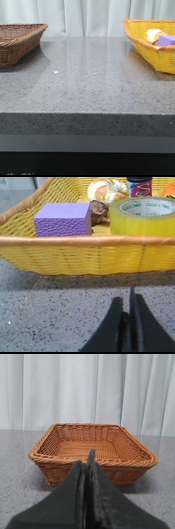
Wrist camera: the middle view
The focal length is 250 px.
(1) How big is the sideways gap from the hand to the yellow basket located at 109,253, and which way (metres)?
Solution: left: 0.018
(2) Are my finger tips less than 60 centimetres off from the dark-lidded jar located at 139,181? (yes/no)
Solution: yes
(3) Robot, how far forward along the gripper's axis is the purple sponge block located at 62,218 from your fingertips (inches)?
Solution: 7.3
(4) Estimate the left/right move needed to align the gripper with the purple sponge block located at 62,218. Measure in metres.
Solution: left: 0.077
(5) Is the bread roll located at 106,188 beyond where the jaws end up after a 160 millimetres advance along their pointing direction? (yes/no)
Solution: yes
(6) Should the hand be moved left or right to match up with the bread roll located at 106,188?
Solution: left
